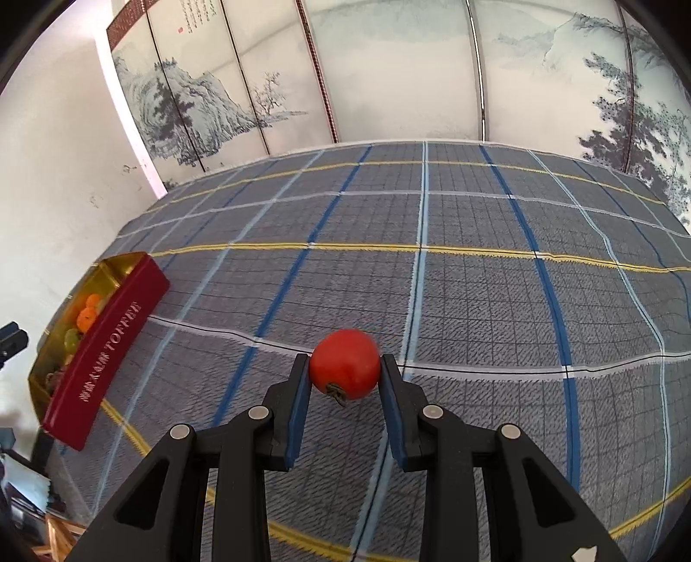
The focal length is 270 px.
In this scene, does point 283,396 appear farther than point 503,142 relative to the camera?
No

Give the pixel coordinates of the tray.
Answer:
(108, 337)

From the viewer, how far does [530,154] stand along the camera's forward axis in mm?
342

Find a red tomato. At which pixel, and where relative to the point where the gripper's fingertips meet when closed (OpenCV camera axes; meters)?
(346, 363), offset (0.000, -0.009, -0.027)

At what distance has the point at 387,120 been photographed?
709 mm

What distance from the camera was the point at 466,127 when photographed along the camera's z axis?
2.091 ft

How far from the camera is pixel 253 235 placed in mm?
290

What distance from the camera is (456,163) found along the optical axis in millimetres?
334

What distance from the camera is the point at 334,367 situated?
0.102 m

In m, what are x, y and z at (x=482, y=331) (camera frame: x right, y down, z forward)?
(0.086, 0.024, 0.149)

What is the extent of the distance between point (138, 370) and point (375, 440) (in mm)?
213

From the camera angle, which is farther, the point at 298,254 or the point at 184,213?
the point at 184,213

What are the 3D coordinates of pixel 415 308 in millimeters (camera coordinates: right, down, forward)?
(47, 10, 173)

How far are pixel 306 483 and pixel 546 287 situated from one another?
0.667ft

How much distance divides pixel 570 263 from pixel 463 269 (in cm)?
10.5

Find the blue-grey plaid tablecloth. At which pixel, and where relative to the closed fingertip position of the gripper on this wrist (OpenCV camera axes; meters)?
[475, 281], offset (0.095, -0.045, 0.048)

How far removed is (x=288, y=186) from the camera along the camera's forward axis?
382 mm

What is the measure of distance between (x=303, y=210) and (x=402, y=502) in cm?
29.8

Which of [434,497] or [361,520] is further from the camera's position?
[361,520]

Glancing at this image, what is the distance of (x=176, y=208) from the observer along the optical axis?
48.1cm
